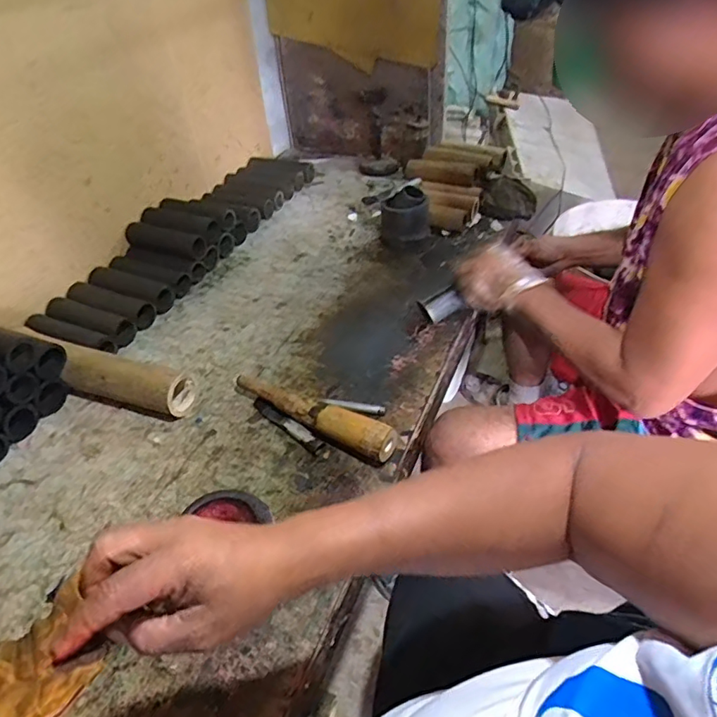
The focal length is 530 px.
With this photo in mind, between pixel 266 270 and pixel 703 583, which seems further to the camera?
pixel 266 270

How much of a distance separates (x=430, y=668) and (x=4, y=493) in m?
0.634

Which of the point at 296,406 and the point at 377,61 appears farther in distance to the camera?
the point at 377,61

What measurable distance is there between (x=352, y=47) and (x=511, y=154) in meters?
0.684

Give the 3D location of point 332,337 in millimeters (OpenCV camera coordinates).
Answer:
(-47, -38, 966)

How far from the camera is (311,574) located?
1.141ft

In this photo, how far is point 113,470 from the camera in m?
0.768

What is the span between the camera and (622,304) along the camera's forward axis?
745mm

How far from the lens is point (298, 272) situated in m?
1.157

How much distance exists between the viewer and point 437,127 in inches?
56.42

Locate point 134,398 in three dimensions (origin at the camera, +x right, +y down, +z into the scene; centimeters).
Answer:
(-34.9, 6.2, 82.4)

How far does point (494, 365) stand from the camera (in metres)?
1.802

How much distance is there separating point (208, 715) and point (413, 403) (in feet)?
1.558

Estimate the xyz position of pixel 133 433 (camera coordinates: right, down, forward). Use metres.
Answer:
(-0.350, 0.117, 0.822)

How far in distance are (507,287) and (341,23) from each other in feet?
3.032

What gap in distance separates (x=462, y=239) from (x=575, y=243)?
31.4cm

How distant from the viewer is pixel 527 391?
137.4cm

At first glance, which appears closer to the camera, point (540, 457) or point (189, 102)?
point (540, 457)

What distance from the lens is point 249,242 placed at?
127.5cm

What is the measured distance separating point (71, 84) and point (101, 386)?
58.1 cm

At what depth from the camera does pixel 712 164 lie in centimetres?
54.0

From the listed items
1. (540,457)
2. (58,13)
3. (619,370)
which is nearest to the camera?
(540,457)

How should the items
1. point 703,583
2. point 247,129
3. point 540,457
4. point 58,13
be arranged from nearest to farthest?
point 703,583
point 540,457
point 58,13
point 247,129
